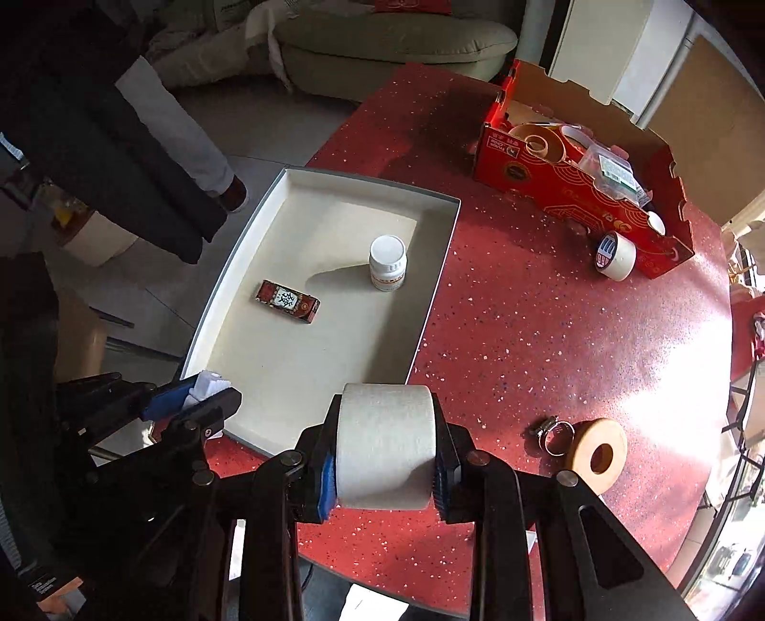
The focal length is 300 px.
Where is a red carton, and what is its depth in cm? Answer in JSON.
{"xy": [562, 190], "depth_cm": 25.5}
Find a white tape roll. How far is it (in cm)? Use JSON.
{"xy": [386, 423], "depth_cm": 8.9}
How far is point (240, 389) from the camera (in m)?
0.269
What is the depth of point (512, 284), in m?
0.283
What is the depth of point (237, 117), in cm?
117.2
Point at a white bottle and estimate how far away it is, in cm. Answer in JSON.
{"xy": [386, 251], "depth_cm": 23.2}
